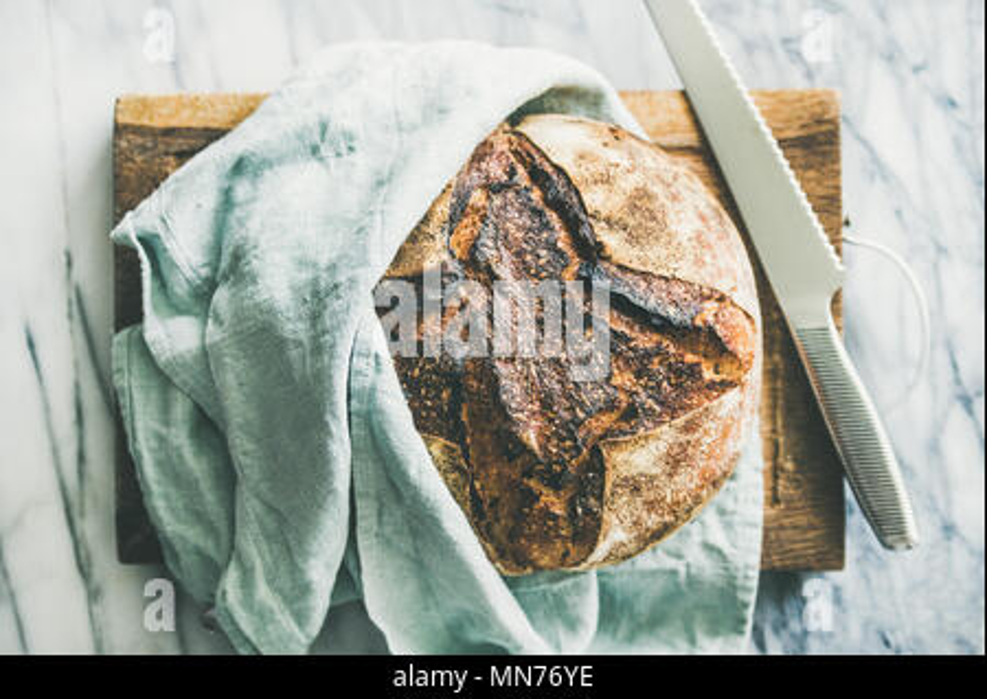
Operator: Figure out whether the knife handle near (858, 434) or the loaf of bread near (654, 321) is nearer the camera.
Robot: loaf of bread
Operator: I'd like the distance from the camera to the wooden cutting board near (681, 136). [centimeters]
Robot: 64.0
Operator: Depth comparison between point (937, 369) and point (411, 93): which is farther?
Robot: point (937, 369)
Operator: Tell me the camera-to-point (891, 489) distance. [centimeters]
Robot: 62.6
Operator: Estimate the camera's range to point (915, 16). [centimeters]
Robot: 69.7
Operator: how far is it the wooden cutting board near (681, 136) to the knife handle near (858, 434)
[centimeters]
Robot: 19.6
